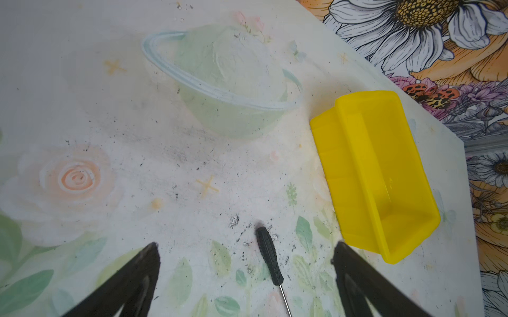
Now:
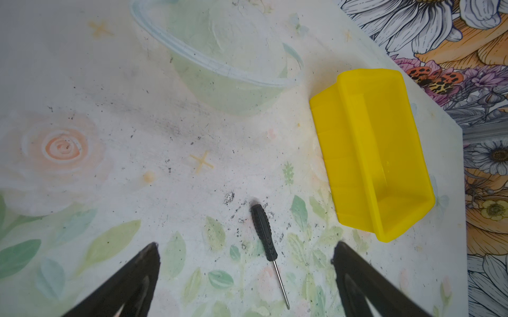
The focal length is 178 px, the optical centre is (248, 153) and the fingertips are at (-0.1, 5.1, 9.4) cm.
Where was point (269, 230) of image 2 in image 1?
[275, 253]
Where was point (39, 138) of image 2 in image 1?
[56, 171]
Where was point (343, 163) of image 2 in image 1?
[345, 183]
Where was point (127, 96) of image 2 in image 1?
[138, 127]
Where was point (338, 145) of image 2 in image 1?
[340, 165]
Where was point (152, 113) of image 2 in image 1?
[160, 142]
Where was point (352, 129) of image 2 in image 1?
[352, 150]
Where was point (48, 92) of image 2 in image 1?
[66, 127]
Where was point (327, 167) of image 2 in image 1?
[330, 186]
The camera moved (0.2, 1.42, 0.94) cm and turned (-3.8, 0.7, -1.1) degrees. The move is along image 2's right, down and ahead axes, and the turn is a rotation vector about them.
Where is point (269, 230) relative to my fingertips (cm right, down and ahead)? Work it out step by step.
In image 1: (275, 253)
Lens distortion: small
Without the rotation = (275, 253) rotated by (3.8, -0.7, 1.1) degrees = (270, 238)
Shift in y = 238 - 230 = 8 px, too small to triangulate
Depth ≈ 24.8 cm
Right of the camera ≈ 3.0 cm
Down from the camera ≈ 10.0 cm
Offset = (right, down, depth) - fingertips = (3.0, 10.0, 24.8) - (-0.1, 5.1, 9.4) = (3.1, 4.9, 15.4) cm
Would closing now pinch that exact spot? no
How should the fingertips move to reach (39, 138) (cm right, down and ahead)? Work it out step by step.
In image 1: (56, 171)
Lens distortion: small, but non-square pixels can throw off triangulation
Depth ≈ 17.3 cm
Right of the camera ≈ -20.3 cm
Down from the camera ≈ -1.3 cm
Offset = (right, down, depth) - fingertips = (-20.3, -1.3, 17.3) - (-0.1, 5.1, 9.4) = (-20.2, -6.4, 7.9) cm
Would closing now pinch that exact spot? no
